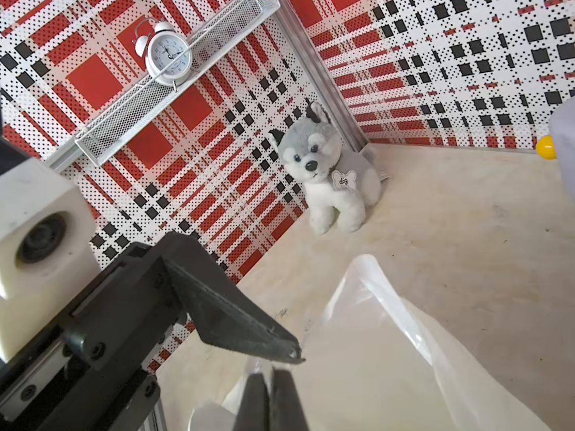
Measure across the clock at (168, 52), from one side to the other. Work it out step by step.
Real span ≈ 8.4 cm
Edges: (147, 69), (185, 40)
Span in the image = √((185 − 147)² + (69 − 40)²) = 48 px
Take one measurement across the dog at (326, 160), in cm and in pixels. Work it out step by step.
Real span ≈ 22.4 cm
Edges: (305, 115), (358, 228)
Span in the image = √((358 − 305)² + (228 − 115)²) = 125 px
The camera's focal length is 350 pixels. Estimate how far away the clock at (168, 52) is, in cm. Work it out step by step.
Distance = focal length × real span / span in the image = 350 × 8.4 / 48 = 61.2 cm
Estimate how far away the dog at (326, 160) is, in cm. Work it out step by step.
Distance = focal length × real span / span in the image = 350 × 22.4 / 125 = 62.7 cm
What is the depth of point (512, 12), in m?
0.469
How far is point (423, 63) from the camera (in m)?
0.628
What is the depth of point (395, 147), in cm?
79.2
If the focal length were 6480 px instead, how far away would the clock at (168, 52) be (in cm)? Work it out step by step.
Distance = focal length × real span / span in the image = 6480 × 8.4 / 48 = 1134.0 cm
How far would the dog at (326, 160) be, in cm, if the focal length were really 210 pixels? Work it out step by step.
Distance = focal length × real span / span in the image = 210 × 22.4 / 125 = 37.6 cm
